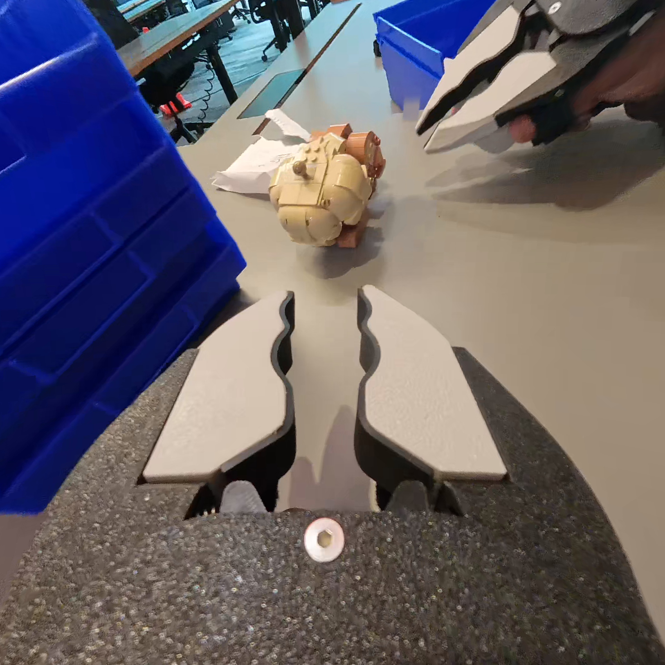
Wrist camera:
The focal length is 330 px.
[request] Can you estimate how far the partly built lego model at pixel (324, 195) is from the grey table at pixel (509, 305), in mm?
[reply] Just about 145 millimetres.
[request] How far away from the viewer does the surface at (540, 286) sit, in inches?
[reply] Close to 8.5 inches.
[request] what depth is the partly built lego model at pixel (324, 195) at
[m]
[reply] The camera is 0.228 metres from the partly built lego model at pixel (324, 195).
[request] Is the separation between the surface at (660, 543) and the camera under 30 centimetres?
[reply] Yep.
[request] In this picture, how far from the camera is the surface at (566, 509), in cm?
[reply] Roughly 5.9 centimetres from the viewpoint.
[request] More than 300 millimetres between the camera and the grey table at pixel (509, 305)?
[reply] Nope.
